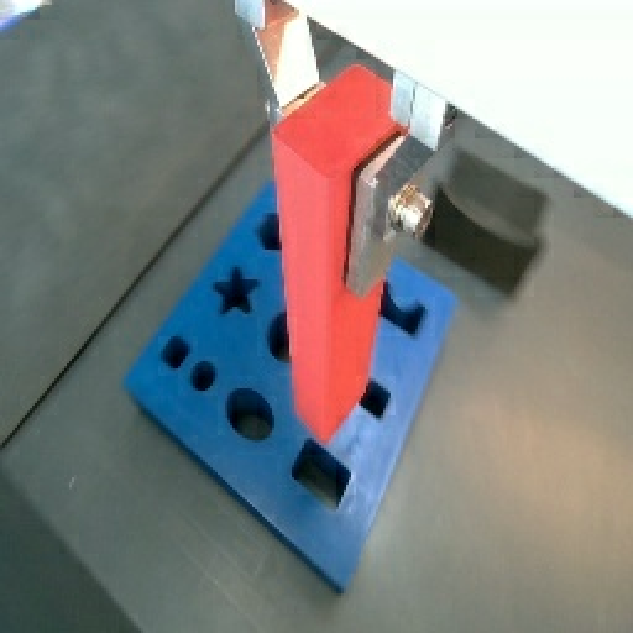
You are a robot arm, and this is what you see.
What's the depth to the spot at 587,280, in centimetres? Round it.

45

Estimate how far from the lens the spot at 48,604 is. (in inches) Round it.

11

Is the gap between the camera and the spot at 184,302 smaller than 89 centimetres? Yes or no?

yes

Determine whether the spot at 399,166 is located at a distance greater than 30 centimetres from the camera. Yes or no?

no

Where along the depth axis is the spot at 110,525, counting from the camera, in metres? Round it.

0.34

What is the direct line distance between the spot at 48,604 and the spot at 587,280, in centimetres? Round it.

57

